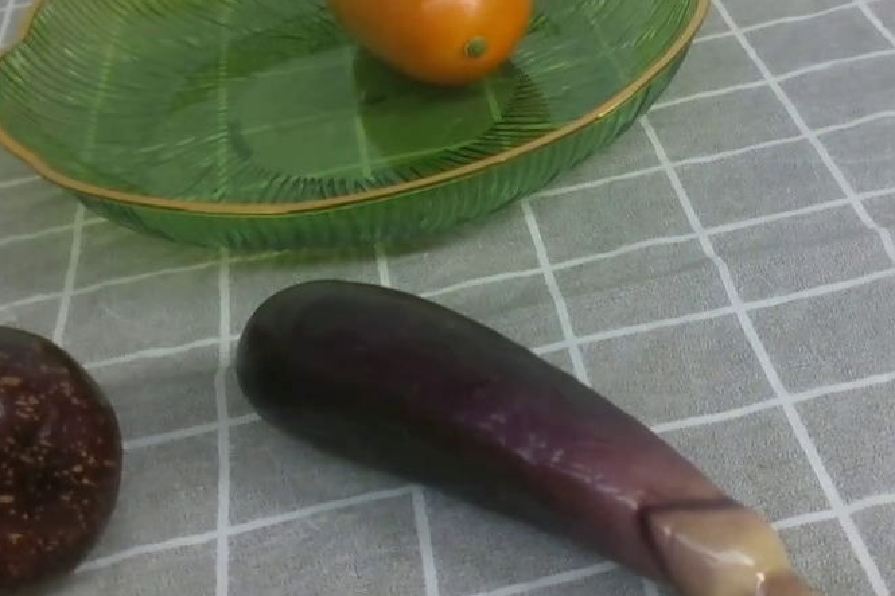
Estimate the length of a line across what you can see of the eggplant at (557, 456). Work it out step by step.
True size ≈ 3.3 cm
Opposite edges: (527, 524), (588, 389)
Size in the image = √((588 − 527)² + (524 − 389)²) = 148 px
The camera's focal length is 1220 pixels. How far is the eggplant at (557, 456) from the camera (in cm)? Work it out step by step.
Distance = focal length × true size ÷ size in the image = 1220 × 3.3 ÷ 148 = 27.2 cm
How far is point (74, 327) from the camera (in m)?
0.366
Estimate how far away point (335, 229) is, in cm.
35.1
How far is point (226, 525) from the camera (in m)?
0.300
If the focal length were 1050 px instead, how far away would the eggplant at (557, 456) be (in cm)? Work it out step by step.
Distance = focal length × true size ÷ size in the image = 1050 × 3.3 ÷ 148 = 23.4 cm
